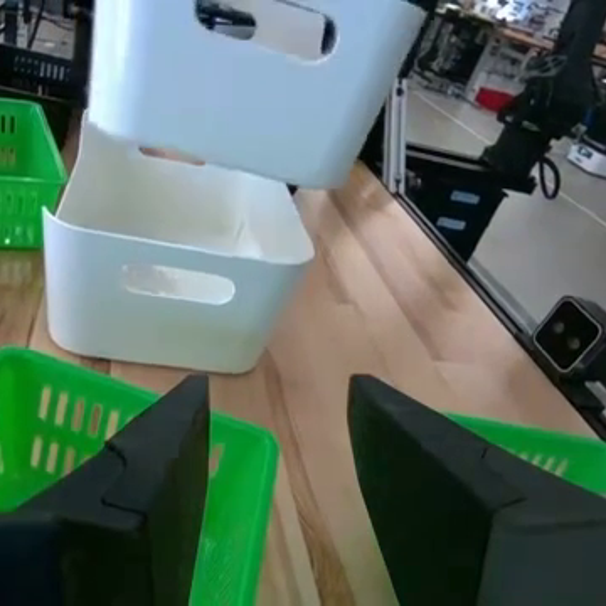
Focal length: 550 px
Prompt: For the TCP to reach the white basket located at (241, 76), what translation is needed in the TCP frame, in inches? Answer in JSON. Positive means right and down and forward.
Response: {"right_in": -0.3, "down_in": -2.6, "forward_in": 4.4}

